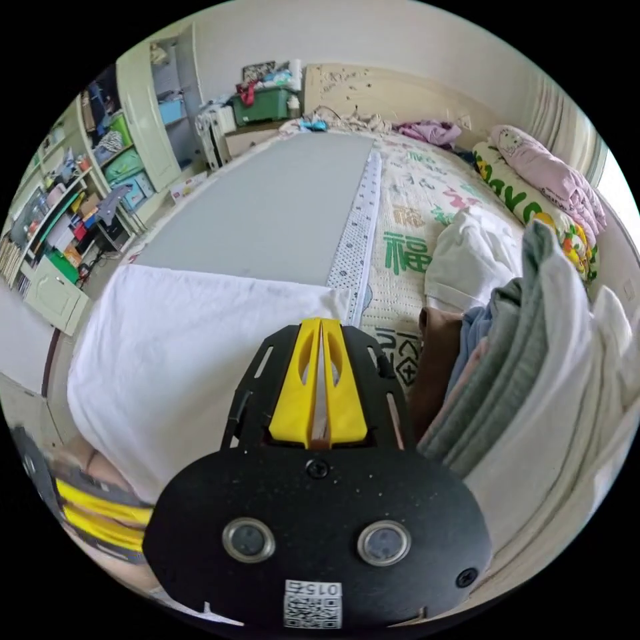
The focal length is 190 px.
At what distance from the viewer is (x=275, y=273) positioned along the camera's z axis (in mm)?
262

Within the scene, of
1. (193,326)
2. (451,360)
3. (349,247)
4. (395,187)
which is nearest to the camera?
(451,360)

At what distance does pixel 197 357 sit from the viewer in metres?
0.209

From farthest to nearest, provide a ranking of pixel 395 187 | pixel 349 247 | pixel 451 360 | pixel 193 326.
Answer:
pixel 395 187 > pixel 349 247 > pixel 193 326 > pixel 451 360

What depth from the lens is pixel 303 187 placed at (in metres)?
0.385

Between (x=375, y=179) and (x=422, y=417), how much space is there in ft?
1.885

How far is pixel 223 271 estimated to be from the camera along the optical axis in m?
0.268

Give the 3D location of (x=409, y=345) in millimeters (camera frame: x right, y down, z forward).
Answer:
(115, 28, 224)

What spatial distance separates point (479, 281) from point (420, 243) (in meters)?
0.149

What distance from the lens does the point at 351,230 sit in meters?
0.310

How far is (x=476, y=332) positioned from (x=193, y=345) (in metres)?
0.340

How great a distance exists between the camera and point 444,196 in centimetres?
41.6

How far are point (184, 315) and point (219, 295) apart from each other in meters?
0.063

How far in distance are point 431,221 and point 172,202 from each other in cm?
227.6

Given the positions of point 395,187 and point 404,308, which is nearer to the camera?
point 404,308

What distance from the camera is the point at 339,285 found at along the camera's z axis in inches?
10.06

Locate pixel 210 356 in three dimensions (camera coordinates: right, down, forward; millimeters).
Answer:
(-137, 40, 210)

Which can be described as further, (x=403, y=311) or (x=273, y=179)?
(x=273, y=179)

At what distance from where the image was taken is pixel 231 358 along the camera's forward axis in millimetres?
209

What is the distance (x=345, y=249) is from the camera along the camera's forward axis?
11.29 inches

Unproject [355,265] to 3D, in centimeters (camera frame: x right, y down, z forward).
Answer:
(5.4, -8.8, 27.2)

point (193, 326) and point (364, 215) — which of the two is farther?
point (364, 215)

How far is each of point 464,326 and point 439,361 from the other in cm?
5.4
